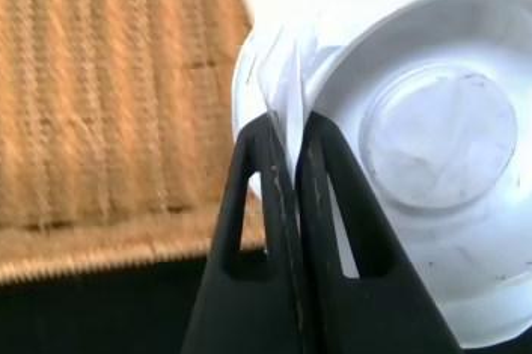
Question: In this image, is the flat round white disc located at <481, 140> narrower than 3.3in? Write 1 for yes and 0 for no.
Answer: 1

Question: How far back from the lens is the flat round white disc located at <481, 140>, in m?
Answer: 0.136m.

